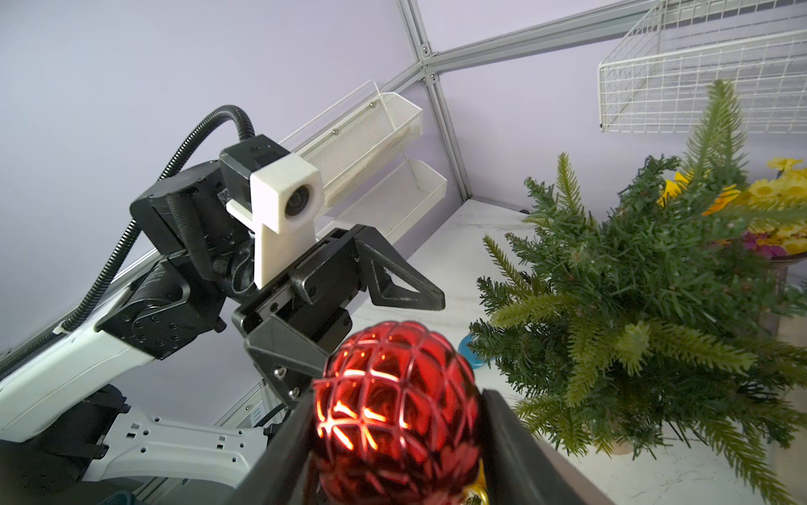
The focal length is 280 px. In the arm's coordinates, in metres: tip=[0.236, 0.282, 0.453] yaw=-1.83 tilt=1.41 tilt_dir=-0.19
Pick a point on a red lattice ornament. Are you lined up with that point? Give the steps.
Red lattice ornament: at (396, 395)
Spot straight below the gripper: (400, 409)
Gap right in the picture ≈ 0.009 m
Gap up in the picture ≈ -0.009 m (as if seen from straight overhead; perspective puts the point's pixel above the landing spot)
Picture right, in the arm's axes = (cos(yaw), sin(yaw)) = (cos(-1.83), sin(-1.83)) = (-0.256, -0.967)
Picture up, in the arm's axes = (-sin(yaw), cos(yaw)) = (0.967, -0.256)
Move = gap right × picture right + gap up × picture up = 0.009 × (-0.256, -0.967) + (-0.009) × (0.967, -0.256) = (-0.011, -0.006) m
Target = tip + move = (0.236, 0.282) + (-0.011, -0.006) = (0.225, 0.276) m
Length of the move = √((-0.011)² + (-0.006)²) = 0.013 m
Lined up (within 0.02 m)? 0.013 < 0.02, so yes
